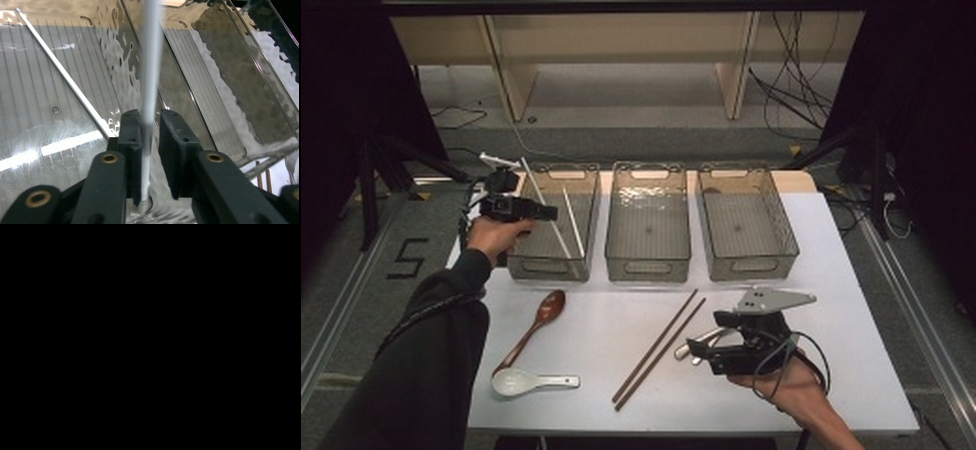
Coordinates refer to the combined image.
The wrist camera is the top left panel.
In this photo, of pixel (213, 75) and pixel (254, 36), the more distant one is pixel (254, 36).
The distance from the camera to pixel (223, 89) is 343 millimetres.
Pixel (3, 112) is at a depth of 175 millimetres.
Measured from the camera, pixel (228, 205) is 51 millimetres away.
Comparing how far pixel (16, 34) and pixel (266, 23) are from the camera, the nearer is pixel (16, 34).
